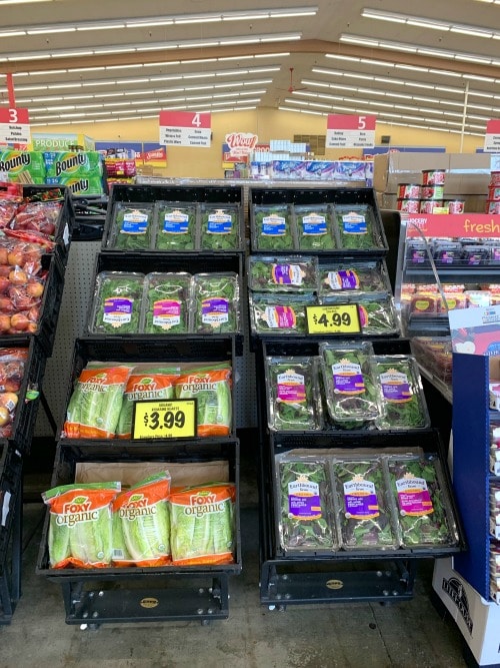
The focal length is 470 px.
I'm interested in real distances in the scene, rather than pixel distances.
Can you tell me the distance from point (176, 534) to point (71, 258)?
1.82m

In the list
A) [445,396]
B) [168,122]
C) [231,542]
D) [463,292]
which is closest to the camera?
[231,542]

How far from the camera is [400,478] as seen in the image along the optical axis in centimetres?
194

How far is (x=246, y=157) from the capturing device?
12602mm

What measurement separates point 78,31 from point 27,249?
32.9ft

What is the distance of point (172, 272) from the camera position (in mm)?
2518

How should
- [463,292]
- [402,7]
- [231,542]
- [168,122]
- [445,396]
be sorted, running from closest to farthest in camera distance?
[231,542], [445,396], [463,292], [168,122], [402,7]

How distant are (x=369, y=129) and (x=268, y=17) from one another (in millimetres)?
3935

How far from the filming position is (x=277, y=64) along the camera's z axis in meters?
14.1

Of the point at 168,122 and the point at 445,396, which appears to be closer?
the point at 445,396

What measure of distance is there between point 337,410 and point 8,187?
85.5 inches

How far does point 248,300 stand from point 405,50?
12.1 metres

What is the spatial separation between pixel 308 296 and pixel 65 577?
5.27ft

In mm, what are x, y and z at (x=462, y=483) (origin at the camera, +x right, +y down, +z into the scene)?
(808, 567, 1794)

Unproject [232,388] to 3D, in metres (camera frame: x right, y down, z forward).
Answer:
(-0.08, 0.23, 2.05)

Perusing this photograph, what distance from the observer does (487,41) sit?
1054 centimetres

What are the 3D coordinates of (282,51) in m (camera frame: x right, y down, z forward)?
(0.82, -7.15, 11.96)

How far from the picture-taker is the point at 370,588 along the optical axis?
194 cm

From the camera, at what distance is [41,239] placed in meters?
2.32

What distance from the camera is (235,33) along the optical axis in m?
10.9

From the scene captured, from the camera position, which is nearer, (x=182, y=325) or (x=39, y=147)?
(x=182, y=325)

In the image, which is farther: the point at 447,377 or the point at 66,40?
the point at 66,40

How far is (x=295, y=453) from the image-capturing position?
2.06 metres
